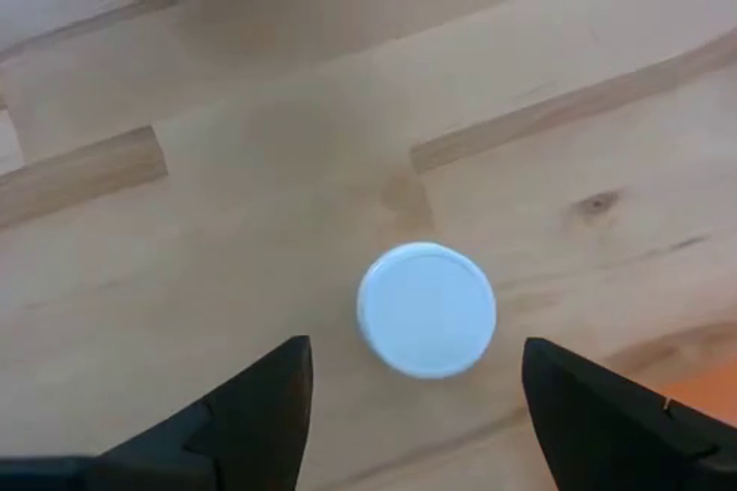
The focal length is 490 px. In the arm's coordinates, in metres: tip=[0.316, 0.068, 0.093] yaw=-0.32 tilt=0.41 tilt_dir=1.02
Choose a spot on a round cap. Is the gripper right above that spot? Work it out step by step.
Round cap: at (426, 297)
Where the gripper would land: (407, 349)
Offset right in the image ≈ 0.005 m
Offset up in the image ≈ 0.014 m
Image right, in the arm's axes = (cos(yaw), sin(yaw)) = (cos(-0.32), sin(-0.32)) = (0.949, -0.315)
Image up, in the arm's axes = (-sin(yaw), cos(yaw)) = (0.315, 0.949)
Move = offset right × image right + offset up × image up = 0.005 × (0.949, -0.315) + 0.014 × (0.315, 0.949) = (0.009, 0.012) m
New position = tip + move = (0.316, 0.068) + (0.009, 0.012) = (0.325, 0.080) m
Length of the move = √(0.009² + 0.012²) = 0.015 m
Lined up (within 0.02 m)? 0.015 < 0.02, so yes
